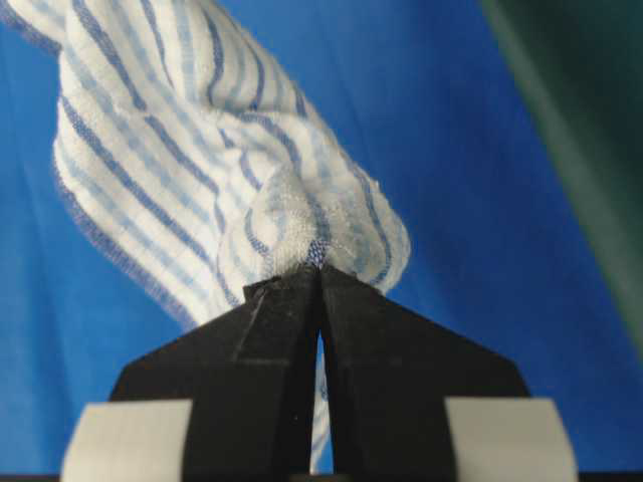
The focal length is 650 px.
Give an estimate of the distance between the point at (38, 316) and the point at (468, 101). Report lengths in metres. 0.394
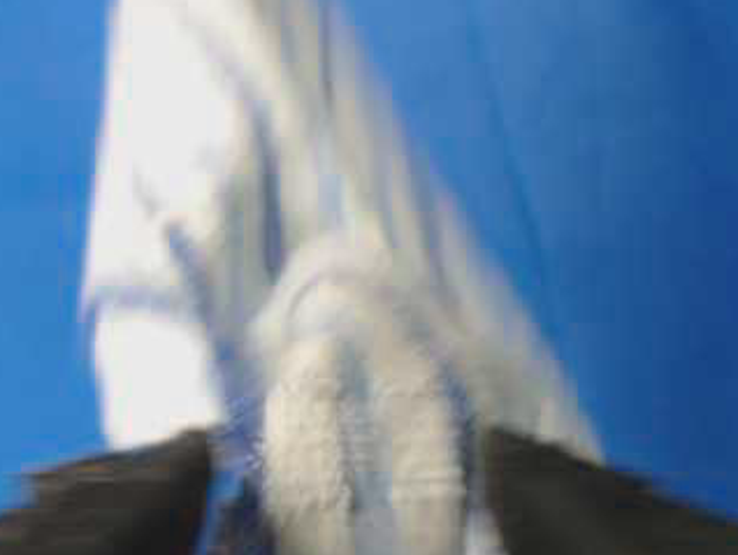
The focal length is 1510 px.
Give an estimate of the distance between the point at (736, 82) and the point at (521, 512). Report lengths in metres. 0.552
